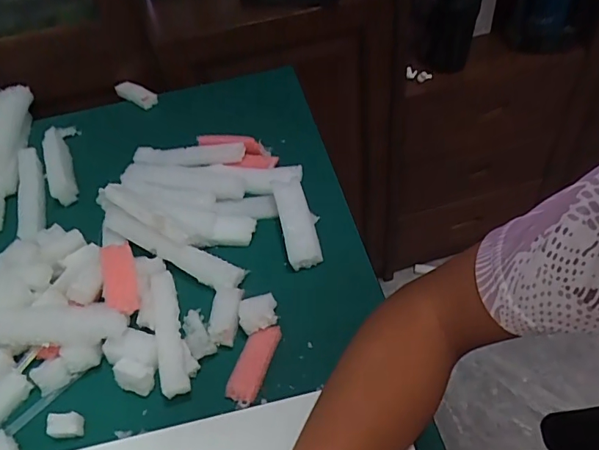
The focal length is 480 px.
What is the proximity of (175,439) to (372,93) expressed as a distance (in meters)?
0.701

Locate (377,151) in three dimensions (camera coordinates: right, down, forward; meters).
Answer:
(0.163, -0.154, 1.002)

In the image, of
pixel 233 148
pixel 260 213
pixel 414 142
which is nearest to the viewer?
pixel 260 213

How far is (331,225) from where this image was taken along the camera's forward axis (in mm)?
517

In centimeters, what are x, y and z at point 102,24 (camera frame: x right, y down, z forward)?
(-29.4, -29.8, 71.7)

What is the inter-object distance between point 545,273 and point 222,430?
0.860 feet

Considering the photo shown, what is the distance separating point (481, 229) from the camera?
47.70 inches

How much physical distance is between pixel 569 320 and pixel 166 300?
0.320m

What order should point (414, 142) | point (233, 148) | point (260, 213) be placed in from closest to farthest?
point (260, 213)
point (233, 148)
point (414, 142)

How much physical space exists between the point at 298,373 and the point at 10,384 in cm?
24.8

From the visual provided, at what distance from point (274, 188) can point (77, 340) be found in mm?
240

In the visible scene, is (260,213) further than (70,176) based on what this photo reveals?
No

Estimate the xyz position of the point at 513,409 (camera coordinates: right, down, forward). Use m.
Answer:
(0.460, 0.397, 1.033)

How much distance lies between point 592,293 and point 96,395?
381mm

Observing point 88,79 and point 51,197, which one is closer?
point 51,197

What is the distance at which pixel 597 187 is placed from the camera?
0.265 metres

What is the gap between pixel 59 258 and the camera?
1.586 feet

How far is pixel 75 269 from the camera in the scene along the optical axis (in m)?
0.468

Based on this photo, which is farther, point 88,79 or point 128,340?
point 88,79

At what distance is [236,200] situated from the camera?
53.9 cm

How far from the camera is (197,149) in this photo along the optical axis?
0.587 metres

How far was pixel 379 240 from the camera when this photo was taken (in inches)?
46.91

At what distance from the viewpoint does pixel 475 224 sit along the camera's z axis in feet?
3.912
